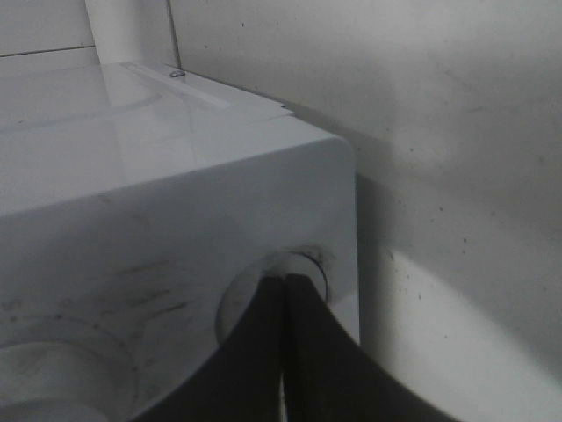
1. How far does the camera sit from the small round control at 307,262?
124 millimeters
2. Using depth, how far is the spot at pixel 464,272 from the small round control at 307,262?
42 millimeters
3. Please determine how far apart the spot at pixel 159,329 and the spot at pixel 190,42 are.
238 millimeters
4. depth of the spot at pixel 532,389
108 millimeters
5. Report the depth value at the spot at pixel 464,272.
119 millimeters
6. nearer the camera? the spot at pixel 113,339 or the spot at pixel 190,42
The spot at pixel 113,339
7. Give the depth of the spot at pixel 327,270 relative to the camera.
129 millimeters
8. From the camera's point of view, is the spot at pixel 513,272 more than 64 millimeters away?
Yes
